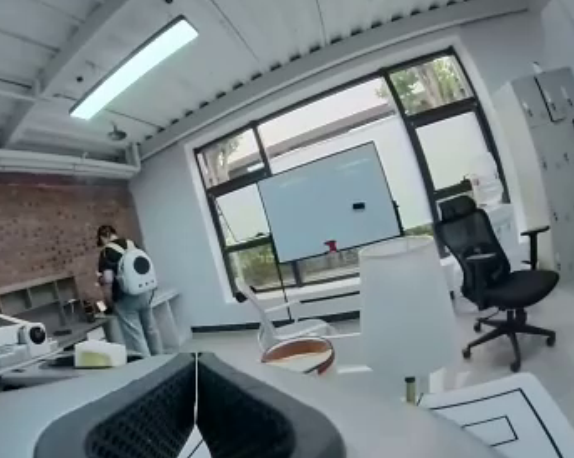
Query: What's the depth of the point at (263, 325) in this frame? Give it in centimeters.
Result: 147.8 centimeters
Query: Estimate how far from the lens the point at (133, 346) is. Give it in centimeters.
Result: 204.5 centimeters
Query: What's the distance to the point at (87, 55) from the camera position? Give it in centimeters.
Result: 112.4 centimeters
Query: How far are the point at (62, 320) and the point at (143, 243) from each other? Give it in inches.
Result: 68.1 inches
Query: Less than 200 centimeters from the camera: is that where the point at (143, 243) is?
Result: No
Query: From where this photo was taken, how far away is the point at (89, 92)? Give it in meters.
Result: 1.304 meters
